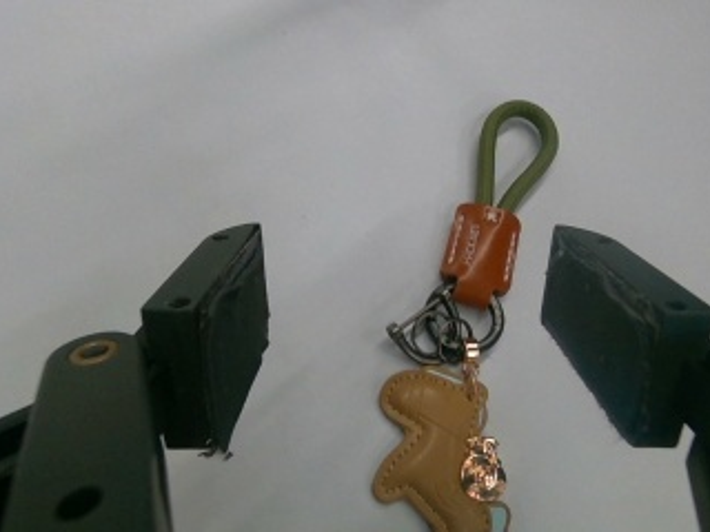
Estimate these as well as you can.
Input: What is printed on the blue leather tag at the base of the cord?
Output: The leather tag isn't blue but reddish-brown, and it has small white lettering and marks on it.
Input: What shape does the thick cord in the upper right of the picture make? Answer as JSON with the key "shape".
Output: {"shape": "teardrop loop"}
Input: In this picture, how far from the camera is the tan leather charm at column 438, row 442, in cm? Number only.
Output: 14.6
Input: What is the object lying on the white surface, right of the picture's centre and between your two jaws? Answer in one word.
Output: Keychain
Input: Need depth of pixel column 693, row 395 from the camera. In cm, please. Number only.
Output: 7.1
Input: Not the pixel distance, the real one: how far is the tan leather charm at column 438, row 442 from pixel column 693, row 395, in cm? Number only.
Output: 8.6
